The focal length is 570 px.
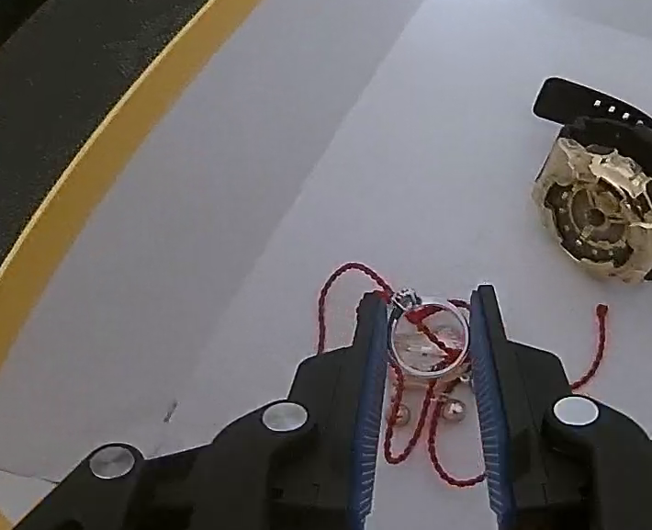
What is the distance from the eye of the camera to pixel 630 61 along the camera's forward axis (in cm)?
24.4

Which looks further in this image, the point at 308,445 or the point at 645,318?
the point at 645,318

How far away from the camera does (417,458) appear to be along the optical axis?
0.188 m

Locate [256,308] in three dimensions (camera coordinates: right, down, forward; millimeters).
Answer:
(-28, 17, 222)

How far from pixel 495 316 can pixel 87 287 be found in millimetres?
106

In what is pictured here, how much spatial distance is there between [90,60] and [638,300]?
1.083ft

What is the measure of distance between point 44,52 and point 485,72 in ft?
0.948

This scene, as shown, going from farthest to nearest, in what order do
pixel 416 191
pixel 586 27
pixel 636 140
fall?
pixel 586 27, pixel 416 191, pixel 636 140

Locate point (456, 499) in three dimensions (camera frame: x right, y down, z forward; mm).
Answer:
(41, 82, 179)

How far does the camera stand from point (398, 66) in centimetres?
26.6

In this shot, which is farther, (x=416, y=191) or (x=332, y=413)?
(x=416, y=191)

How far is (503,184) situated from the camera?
0.228 metres

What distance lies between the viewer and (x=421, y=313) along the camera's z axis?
0.687ft

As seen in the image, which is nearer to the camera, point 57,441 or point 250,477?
point 250,477

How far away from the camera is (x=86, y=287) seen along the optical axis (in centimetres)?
14.5

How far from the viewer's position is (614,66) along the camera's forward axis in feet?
0.802

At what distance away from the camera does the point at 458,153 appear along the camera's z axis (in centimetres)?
23.9

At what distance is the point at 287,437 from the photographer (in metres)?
0.085

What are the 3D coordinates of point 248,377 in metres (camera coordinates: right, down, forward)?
(-0.030, 0.043, 0.210)

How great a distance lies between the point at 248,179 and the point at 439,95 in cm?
10.9

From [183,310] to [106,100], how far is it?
166mm

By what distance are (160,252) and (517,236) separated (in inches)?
5.37

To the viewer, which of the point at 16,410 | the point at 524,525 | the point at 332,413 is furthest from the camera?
the point at 16,410
